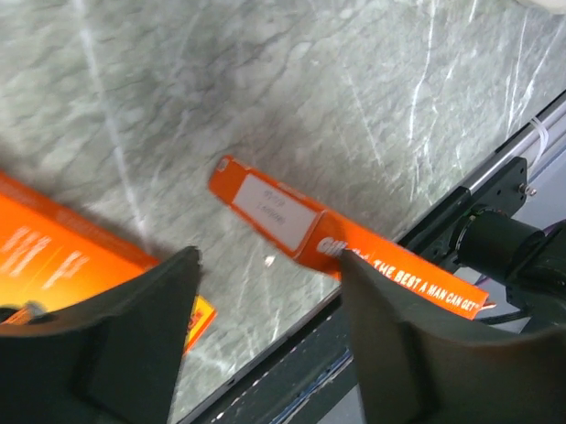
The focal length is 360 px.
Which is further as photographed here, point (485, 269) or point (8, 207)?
point (485, 269)

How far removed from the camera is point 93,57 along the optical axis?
164 millimetres

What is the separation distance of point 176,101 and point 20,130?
0.072 meters

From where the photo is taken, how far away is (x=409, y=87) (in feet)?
0.891

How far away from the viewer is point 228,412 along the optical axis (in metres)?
0.297

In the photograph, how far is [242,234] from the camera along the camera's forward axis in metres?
0.242

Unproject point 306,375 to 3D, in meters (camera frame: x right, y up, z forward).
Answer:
(0.022, -0.153, 0.332)

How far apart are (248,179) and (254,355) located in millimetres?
172

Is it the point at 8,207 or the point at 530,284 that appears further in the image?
the point at 530,284

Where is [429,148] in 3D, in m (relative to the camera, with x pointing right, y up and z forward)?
(0.126, 0.055, 0.309)

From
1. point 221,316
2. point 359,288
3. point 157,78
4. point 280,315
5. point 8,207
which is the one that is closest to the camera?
point 359,288

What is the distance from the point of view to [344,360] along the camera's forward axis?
0.350 m

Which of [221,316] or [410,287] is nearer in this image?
[410,287]

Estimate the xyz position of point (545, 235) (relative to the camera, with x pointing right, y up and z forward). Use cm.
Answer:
(25.4, -2.3, 34.3)

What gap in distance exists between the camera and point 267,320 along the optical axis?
28.4cm

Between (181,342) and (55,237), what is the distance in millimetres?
86

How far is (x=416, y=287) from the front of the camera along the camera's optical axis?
0.185 m

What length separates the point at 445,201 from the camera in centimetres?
35.7

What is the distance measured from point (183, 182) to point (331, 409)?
29.8 cm

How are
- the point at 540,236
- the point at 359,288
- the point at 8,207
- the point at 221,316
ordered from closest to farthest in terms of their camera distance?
the point at 359,288, the point at 8,207, the point at 221,316, the point at 540,236

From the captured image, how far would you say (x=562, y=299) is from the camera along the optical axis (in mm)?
268

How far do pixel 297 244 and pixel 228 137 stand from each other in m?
0.099

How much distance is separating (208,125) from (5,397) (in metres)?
0.171
